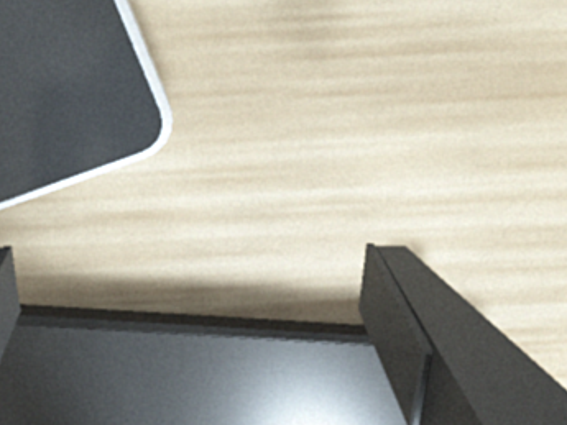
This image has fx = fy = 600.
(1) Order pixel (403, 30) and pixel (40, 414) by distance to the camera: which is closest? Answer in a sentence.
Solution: Pixel (403, 30) is closer.
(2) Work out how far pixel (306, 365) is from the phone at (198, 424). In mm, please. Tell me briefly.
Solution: Looks like 36 mm.
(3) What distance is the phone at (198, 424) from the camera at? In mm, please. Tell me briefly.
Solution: 179 mm from the camera.
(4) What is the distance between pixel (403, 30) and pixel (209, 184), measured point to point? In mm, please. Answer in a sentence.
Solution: That's roughly 60 mm.
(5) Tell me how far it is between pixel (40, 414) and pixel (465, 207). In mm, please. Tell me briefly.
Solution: Around 131 mm, point to point.
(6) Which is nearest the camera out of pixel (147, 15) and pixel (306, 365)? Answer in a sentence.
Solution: The nearer one is pixel (147, 15).
